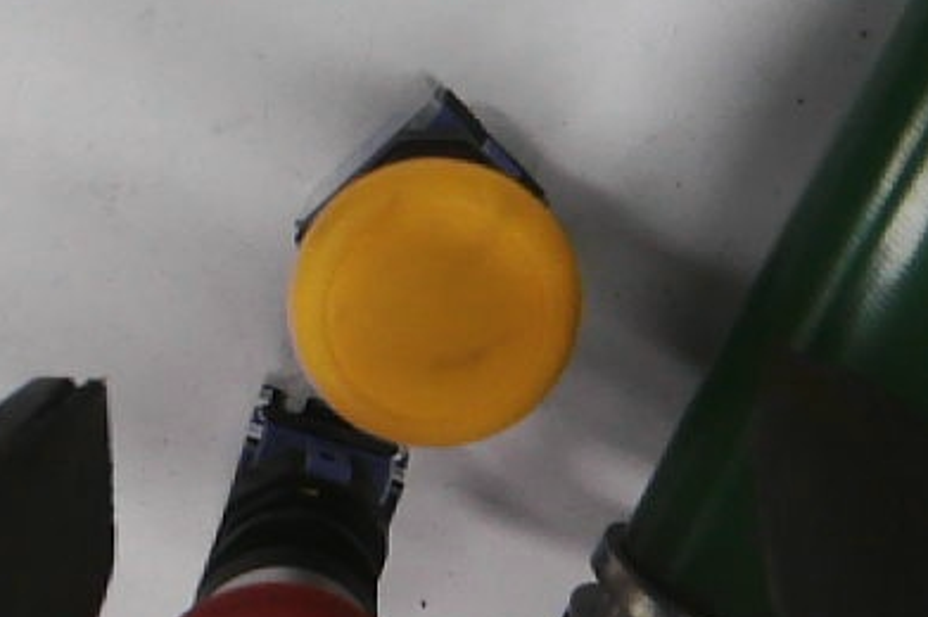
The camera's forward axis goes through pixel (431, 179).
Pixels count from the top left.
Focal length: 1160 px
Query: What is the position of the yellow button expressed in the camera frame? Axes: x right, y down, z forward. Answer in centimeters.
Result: [0.1, 1.5, 15.0]
